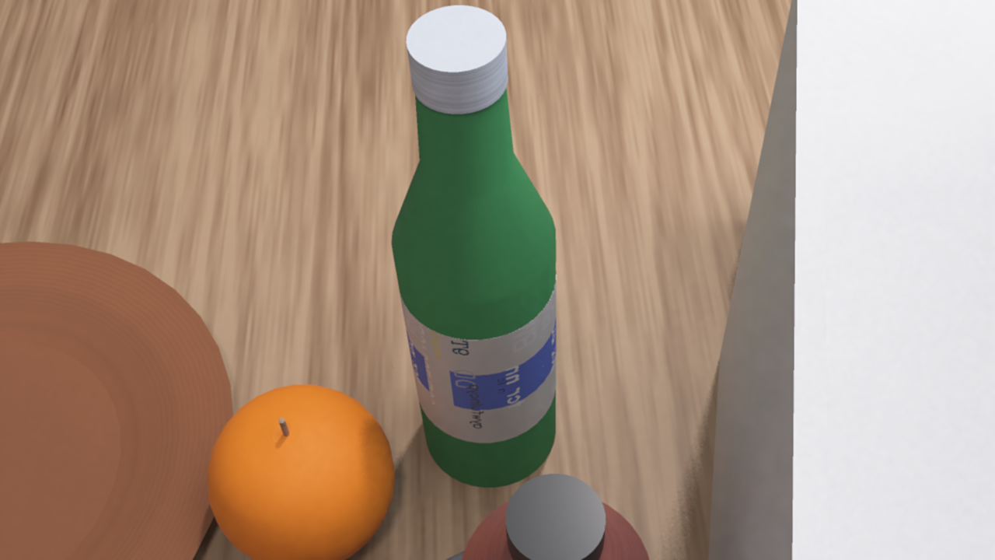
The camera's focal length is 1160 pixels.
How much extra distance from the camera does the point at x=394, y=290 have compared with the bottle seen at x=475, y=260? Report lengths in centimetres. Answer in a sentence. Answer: The depth gap between the bottle seen at x=475, y=260 and the farther point at x=394, y=290 is 18.8 cm.
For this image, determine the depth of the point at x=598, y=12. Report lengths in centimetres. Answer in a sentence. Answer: In this image, the depth of the point at x=598, y=12 is roughly 70.4 cm.
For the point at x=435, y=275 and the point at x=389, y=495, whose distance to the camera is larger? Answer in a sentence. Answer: As for the point at x=435, y=275 and the point at x=389, y=495, the farther away is the point at x=389, y=495.
